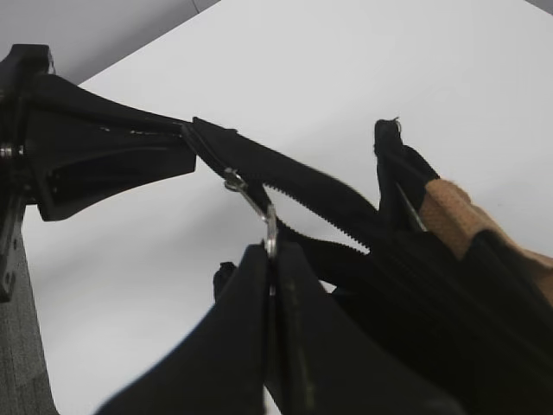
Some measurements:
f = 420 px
Which is the far one, the spot at pixel 165,294 or the spot at pixel 320,71?
the spot at pixel 320,71
What is the distance between the spot at pixel 181,69 and the spot at pixel 320,71, measured point to point?
17.7cm
Out of the spot at pixel 505,218 and the spot at pixel 482,56, which is closer in?
the spot at pixel 505,218
Which one's nearer, the spot at pixel 378,114 or the spot at pixel 181,69?
the spot at pixel 378,114
What's the range from the camera to the spot at pixel 383,125?
18.0cm
